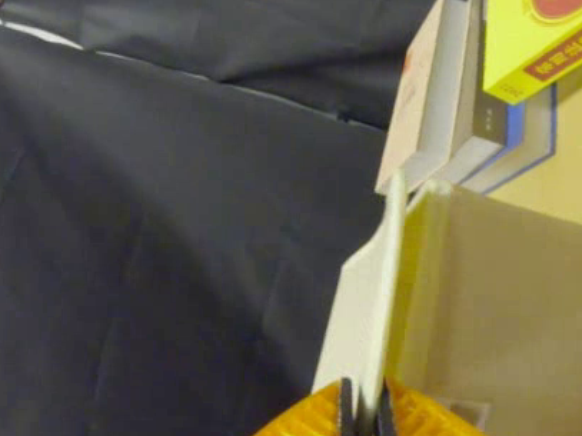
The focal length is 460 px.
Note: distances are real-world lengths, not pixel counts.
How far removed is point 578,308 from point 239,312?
0.916 metres

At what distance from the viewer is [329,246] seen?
1038mm

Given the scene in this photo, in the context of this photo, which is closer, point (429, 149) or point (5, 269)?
point (429, 149)

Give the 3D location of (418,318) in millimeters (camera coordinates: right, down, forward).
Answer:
(44, 42, 157)

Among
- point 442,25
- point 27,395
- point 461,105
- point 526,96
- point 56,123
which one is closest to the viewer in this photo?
point 526,96

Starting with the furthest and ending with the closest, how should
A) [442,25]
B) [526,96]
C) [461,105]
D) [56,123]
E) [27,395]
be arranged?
[56,123], [27,395], [442,25], [461,105], [526,96]

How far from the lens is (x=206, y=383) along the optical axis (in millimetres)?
1002

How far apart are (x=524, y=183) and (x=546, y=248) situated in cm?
29.1

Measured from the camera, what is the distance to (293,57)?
96.3cm

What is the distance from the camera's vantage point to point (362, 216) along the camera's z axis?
104.0 cm

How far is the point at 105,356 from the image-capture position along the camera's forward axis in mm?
1011

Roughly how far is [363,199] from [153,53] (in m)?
0.701

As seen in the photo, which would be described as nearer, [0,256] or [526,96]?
[526,96]

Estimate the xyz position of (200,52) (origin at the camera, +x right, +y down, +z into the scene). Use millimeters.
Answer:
(-234, -455, 1048)

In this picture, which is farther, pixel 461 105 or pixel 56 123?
pixel 56 123

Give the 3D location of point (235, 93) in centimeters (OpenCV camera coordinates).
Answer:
(-14.3, -34.1, 108.2)

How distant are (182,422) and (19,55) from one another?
124.7 centimetres

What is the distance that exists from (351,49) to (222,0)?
30.5cm

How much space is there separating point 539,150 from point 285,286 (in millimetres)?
734

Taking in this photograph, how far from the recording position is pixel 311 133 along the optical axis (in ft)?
3.476

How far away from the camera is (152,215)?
3.511 feet

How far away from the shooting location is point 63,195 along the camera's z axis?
1082 mm

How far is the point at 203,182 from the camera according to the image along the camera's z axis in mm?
1072
